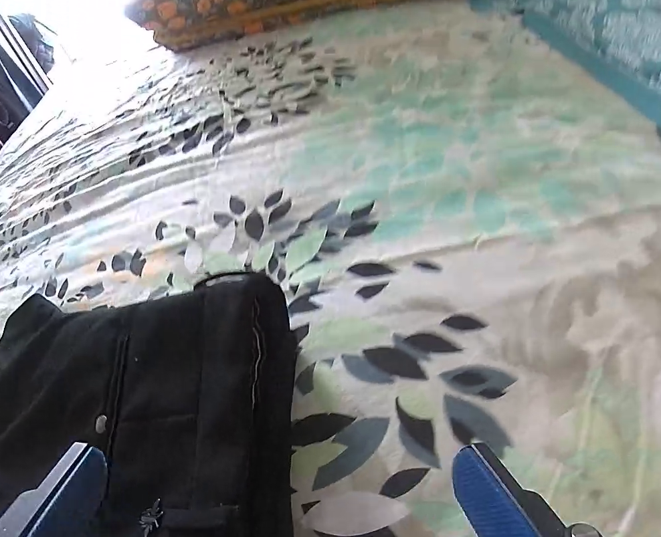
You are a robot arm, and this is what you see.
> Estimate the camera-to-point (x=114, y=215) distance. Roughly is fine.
approximately 19 inches
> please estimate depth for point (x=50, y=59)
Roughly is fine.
approximately 93 inches
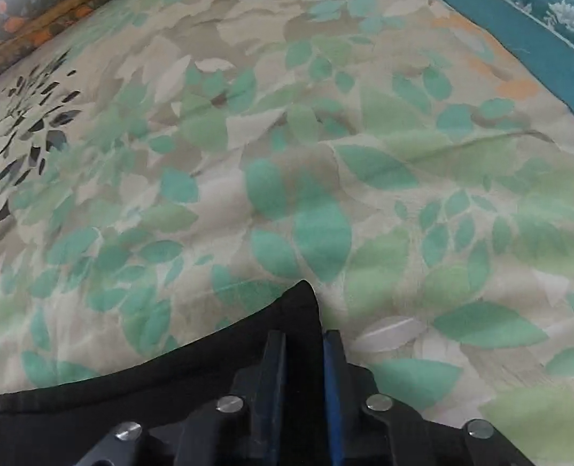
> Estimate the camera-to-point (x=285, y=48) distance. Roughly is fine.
approximately 8 inches
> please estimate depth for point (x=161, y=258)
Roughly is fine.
approximately 6 inches
